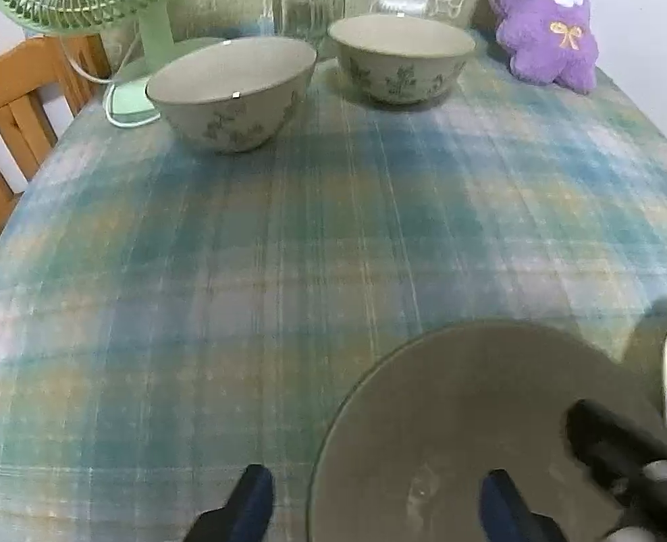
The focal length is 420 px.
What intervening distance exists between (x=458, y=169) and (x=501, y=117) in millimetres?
111

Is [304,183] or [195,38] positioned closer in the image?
[304,183]

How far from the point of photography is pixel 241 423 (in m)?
0.182

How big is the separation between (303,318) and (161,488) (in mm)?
112

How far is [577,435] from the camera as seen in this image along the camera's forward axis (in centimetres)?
9.8

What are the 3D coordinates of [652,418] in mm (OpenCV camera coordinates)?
(106, 43, 102)

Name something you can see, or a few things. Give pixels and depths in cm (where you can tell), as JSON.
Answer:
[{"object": "big bowl", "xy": [458, 502]}, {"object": "tablecloth", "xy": [302, 246], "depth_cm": 24.9}]

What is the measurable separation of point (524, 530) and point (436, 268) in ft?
0.592

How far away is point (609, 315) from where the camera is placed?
0.214m

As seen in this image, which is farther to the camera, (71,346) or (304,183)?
(304,183)

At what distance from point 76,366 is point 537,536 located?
9.37 inches

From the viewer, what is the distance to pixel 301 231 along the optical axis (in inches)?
10.10

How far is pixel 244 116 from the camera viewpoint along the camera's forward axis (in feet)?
0.838

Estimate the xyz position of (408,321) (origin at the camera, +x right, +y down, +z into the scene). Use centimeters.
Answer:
(3.9, 2.6, 21.4)

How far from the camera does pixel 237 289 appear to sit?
0.757 ft

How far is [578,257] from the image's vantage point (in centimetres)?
24.3

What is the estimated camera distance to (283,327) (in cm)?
21.4

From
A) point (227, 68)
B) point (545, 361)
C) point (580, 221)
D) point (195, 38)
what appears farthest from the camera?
point (195, 38)
